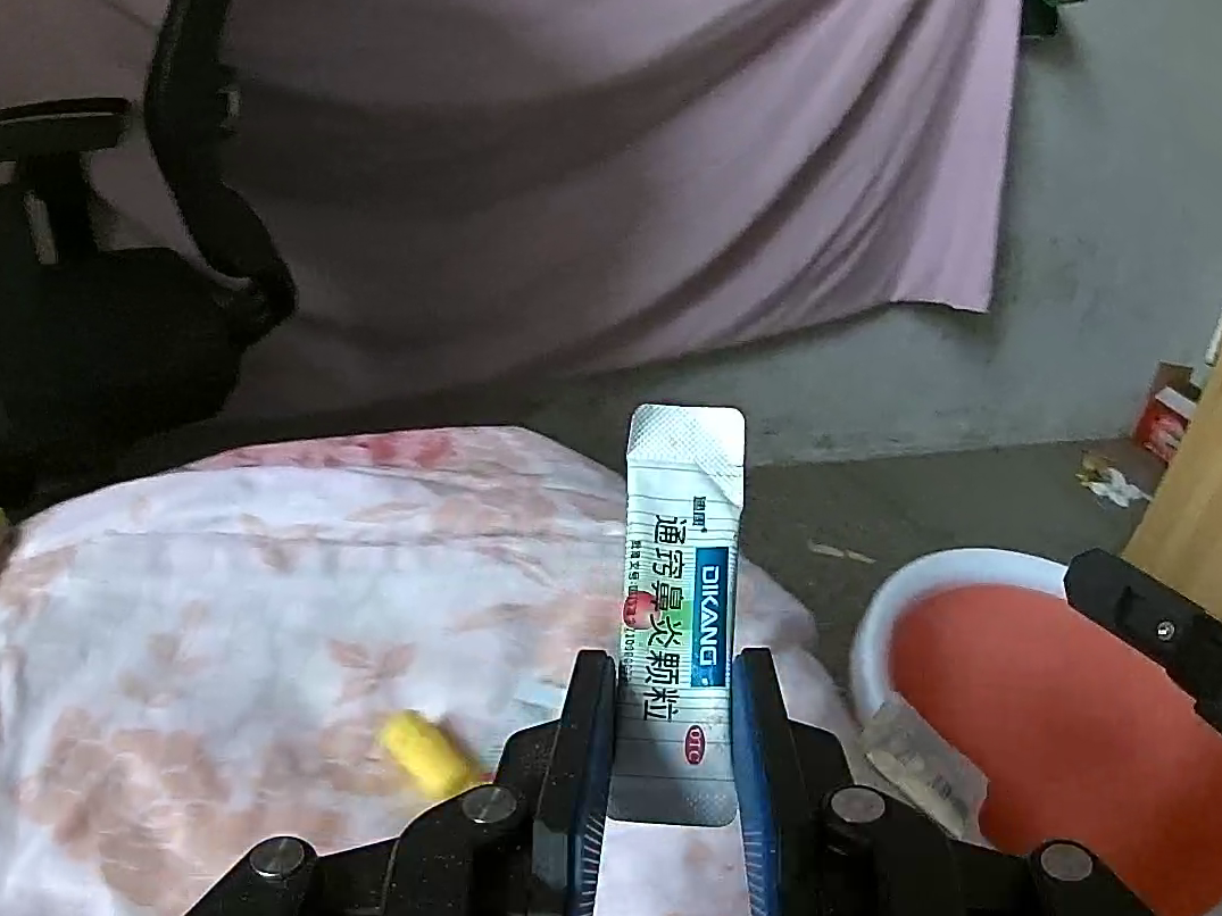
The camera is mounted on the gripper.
**the sachet how wide
I need it in centimetres. Round it. Answer in JSON.**
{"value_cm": 2}

**How far off is the sachet from whoever took this picture (centimetres)? Round it. Answer in JSON.**
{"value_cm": 12}

